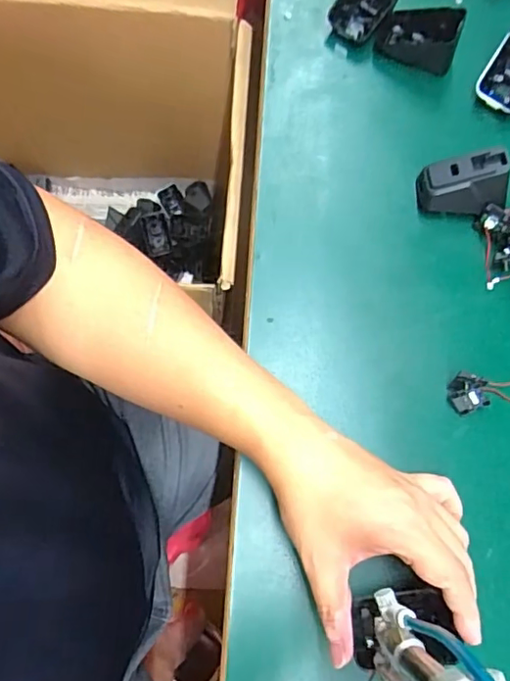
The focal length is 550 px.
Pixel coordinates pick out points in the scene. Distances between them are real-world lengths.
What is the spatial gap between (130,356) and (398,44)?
371 mm

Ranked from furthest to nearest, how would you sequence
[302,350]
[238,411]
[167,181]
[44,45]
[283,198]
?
[167,181] > [44,45] > [283,198] > [302,350] > [238,411]

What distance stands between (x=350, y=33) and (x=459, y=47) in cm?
9.6

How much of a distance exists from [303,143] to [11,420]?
326mm

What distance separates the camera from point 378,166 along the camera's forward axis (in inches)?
18.48

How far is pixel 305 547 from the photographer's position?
0.332 metres

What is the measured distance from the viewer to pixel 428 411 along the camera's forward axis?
1.339 ft

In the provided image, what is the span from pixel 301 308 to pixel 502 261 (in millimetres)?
162

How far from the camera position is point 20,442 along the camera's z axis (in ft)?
0.984

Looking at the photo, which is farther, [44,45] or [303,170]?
[44,45]

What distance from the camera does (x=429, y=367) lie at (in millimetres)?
421

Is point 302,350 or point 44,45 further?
point 44,45

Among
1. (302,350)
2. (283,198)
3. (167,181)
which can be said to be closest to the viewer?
(302,350)

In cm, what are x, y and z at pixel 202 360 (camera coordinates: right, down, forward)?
(-3.5, 1.4, 35.9)

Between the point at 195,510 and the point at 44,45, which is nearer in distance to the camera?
the point at 195,510

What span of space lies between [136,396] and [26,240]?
12.1cm

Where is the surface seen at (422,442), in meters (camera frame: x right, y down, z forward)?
(0.124, 0.076, 0.400)

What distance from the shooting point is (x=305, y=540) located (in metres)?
0.331

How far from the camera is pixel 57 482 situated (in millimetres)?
339

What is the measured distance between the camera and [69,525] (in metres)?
0.345

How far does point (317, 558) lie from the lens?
1.070 feet

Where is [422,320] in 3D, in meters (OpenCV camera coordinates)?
(0.133, -0.015, 0.433)

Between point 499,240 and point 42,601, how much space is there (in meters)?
0.403
